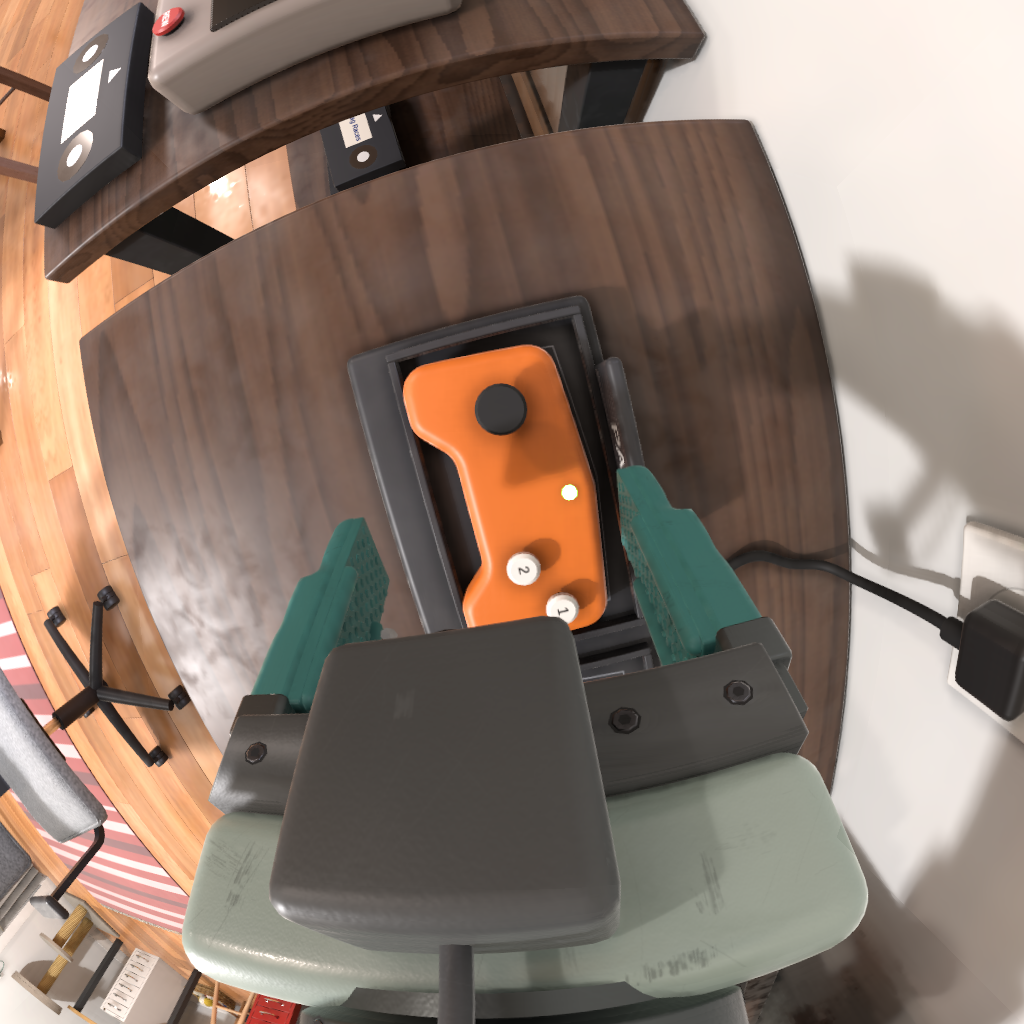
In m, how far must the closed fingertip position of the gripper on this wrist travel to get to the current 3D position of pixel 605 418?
0.084

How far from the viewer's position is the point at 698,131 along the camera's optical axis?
0.643ft

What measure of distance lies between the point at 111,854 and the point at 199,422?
2.505m

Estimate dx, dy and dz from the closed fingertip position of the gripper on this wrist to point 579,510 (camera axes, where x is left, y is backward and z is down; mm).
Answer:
(-34, -44, -6)

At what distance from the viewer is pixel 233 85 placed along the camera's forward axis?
17.5cm

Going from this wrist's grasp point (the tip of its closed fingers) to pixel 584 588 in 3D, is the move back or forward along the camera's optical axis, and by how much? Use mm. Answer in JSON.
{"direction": "forward", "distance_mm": 51}

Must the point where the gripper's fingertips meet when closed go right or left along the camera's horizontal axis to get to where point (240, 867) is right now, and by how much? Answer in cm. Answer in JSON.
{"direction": "left", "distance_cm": 3.3}

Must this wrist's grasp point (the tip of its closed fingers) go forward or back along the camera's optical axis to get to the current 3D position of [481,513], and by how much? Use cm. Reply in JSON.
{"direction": "forward", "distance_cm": 4.5}

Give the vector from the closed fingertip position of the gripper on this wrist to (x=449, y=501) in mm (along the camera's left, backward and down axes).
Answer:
(24, -68, -10)

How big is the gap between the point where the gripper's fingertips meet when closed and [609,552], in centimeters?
9.1

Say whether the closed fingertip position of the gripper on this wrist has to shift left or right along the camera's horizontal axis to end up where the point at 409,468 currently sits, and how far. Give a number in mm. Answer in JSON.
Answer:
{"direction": "left", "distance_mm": 43}

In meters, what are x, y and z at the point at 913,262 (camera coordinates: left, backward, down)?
(-0.171, -0.135, -0.106)

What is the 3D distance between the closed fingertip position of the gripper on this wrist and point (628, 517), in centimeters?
4.4

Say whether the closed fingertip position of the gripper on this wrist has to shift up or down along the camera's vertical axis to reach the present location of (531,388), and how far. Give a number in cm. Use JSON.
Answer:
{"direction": "up", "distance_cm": 5.6}

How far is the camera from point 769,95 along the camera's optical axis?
167 millimetres

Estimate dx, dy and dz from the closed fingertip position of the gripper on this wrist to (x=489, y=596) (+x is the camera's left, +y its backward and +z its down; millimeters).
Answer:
(5, -53, 32)

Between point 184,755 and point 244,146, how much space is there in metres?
1.480

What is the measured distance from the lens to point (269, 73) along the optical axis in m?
0.179

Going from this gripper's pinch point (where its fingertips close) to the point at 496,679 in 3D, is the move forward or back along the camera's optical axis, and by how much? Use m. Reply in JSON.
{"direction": "back", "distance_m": 0.110}

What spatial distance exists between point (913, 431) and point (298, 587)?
262mm
